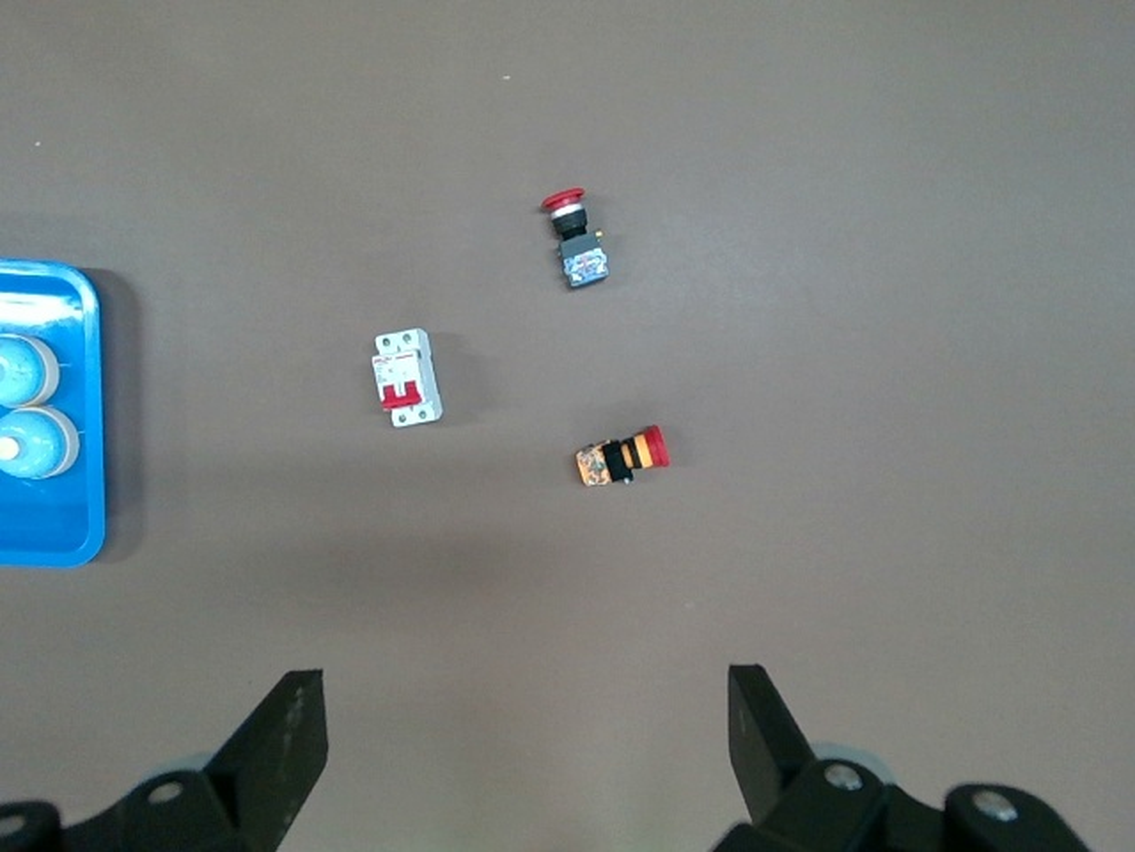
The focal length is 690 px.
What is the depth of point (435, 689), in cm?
64.7
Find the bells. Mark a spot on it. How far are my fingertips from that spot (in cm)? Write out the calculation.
Where the fingertips would meet: at (526, 679), depth ≈ 16.4 cm
Bells: at (22, 371), depth ≈ 57.4 cm
Forward = object depth − fingertip depth = 57.4 − 16.4 = 41.0 cm
Right of the fingertips ≈ -45.3 cm
Down from the fingertips ≈ -10.8 cm
Total distance = √(forward² + right² + down²) = √(41.0² + (-45.3)² + (-10.8)²) = 62.0 cm
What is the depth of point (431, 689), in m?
0.647
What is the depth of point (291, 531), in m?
0.627
